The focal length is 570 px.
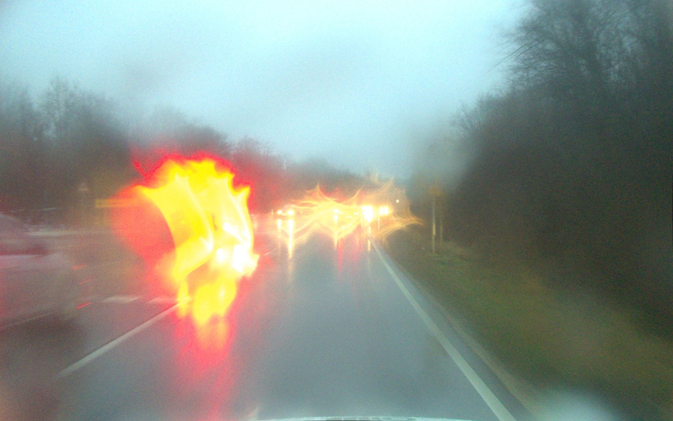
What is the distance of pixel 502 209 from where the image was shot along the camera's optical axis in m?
22.1

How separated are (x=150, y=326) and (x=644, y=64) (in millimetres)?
11446

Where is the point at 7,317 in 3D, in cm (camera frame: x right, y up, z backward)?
(-337, -106, -571)

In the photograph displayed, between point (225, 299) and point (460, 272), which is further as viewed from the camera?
point (225, 299)

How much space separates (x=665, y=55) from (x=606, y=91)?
68.4 inches

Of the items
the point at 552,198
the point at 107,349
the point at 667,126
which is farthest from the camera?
the point at 552,198

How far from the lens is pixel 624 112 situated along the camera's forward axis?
15024 millimetres

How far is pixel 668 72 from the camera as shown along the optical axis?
11591 mm

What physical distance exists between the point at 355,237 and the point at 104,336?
1392 inches

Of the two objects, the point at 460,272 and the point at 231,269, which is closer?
the point at 460,272

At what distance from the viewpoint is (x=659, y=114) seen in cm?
1154

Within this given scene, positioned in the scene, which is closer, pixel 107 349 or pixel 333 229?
pixel 107 349

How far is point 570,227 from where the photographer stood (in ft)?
55.3

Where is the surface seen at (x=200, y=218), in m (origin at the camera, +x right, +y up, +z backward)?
(-4.39, -0.32, -17.53)

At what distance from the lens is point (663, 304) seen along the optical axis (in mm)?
12362

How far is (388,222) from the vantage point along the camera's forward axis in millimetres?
43070

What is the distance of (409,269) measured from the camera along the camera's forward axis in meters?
14.9

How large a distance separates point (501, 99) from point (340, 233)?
18595 millimetres

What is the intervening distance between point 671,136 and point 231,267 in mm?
12468

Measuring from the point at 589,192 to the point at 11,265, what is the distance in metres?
14.8

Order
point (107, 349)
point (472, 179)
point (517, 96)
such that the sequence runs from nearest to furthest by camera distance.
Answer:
point (107, 349)
point (517, 96)
point (472, 179)

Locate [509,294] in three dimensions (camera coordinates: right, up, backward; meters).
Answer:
(3.03, -1.51, -10.27)

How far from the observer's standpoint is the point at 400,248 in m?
23.2
